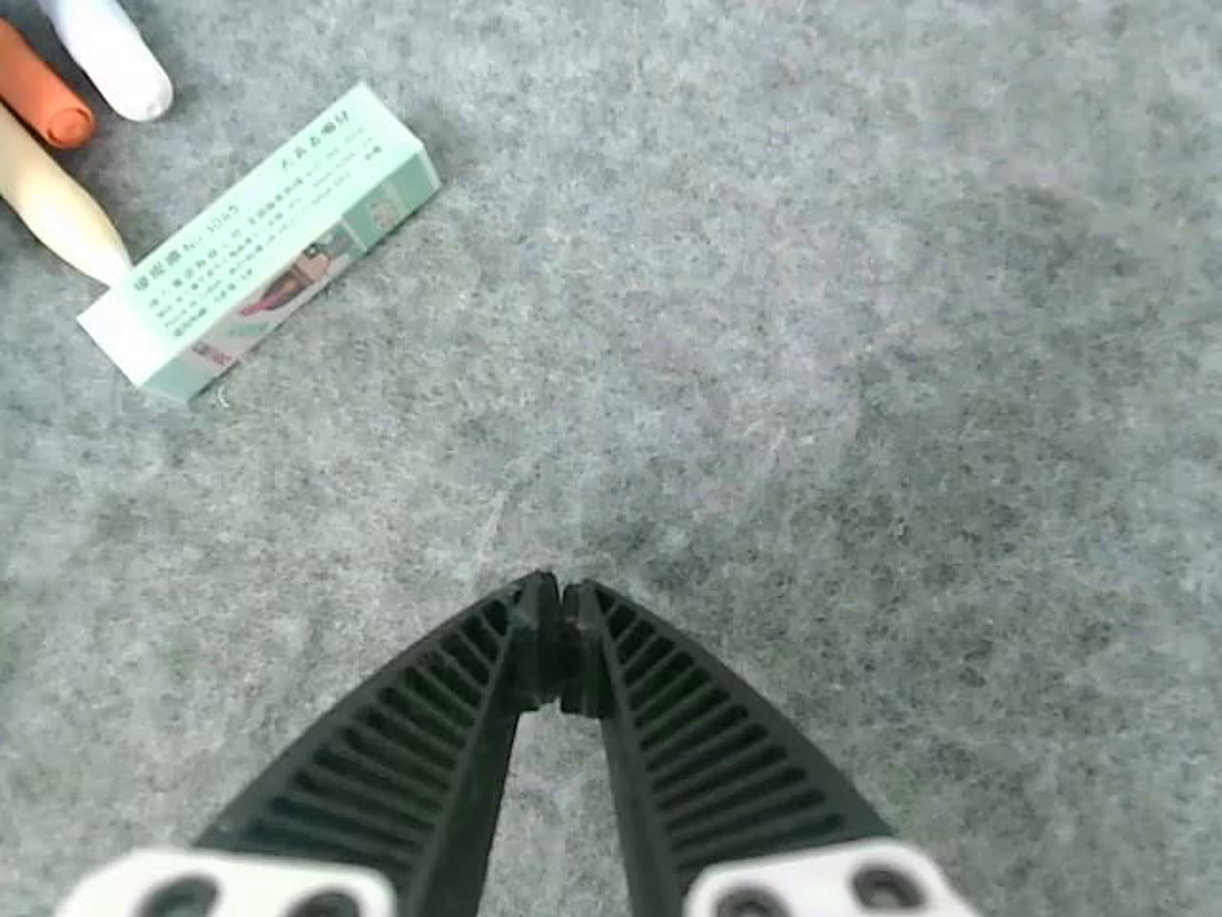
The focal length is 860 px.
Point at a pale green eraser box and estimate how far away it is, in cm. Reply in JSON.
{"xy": [260, 237], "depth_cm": 13.4}
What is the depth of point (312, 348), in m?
0.149
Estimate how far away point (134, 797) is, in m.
0.134
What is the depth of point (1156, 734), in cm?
13.5
